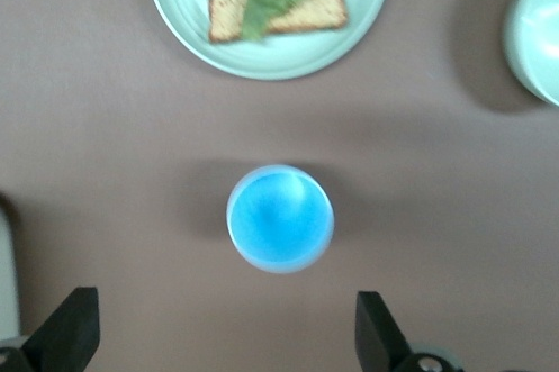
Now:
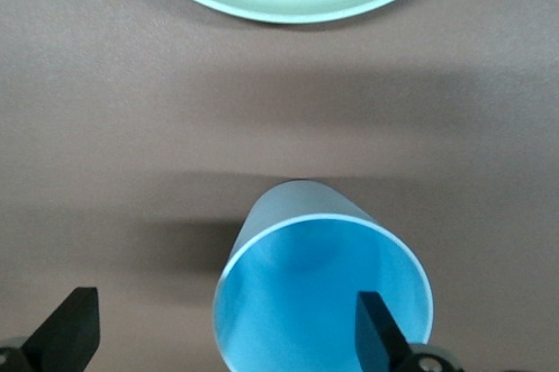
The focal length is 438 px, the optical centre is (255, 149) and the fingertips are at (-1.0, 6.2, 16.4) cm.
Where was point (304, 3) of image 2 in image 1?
[274, 67]
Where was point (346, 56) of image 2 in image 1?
[299, 96]
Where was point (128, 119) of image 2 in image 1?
[177, 130]
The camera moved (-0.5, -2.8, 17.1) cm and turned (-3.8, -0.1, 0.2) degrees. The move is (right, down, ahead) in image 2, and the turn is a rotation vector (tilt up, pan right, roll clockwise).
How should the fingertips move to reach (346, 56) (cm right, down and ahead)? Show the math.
In image 1: (299, 96)
Lens distortion: small
Corrected for the turn = (299, 96) rotated by (3.8, 0.1, -0.2) degrees = (300, 66)
Disparity in x = 300 - 346 = -46 px
Pixels from centre = 300 - 255 = 45 px
Depth = (focal length * move right - pixels from centre * move ahead) / disparity = (438 * (-0.5) - 45 * 17.1) / (-46) = (-219 - 769.5) / (-46) = -988.5 / (-46) = 21.5 cm
Right of the camera = (x - centre x) * depth / focal length = (346 - 255) * 21.5 / 438 = 4.5 cm
Down from the camera = (y - centre y) * depth / focal length = (56 - 149) * 21.5 / 438 = -4.6 cm
From the fingertips = (right, down, depth) - fingertips = (4.5, -4.6, 21.5) - (-1.0, 6.2, 16.4) = (5.5, -10.8, 5.1) cm
Between the fingers? no
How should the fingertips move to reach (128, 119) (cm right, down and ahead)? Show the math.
In image 1: (177, 130)
Lens distortion: small
Corrected for the turn = (177, 130) rotated by (3.8, 0.1, -0.2) degrees = (177, 101)
Disparity in x = 177 - 128 = 49 px
Pixels from centre = 177 - 255 = -78 px
Depth = (focal length * move right - pixels from centre * move ahead) / disparity = (438 * (-0.5) - (-78) * 17.1) / 49 = (-219 - (-1333.8)) / 49 = 1114.8 / 49 = 22.8 cm
Right of the camera = (x - centre x) * depth / focal length = (128 - 255) * 22.8 / 438 = -6.6 cm
Down from the camera = (y - centre y) * depth / focal length = (119 - 149) * 22.8 / 438 = -1.6 cm
From the fingertips = (right, down, depth) - fingertips = (-6.6, -1.6, 22.8) - (-1.0, 6.2, 16.4) = (-5.6, -7.8, 6.4) cm
Between the fingers? no
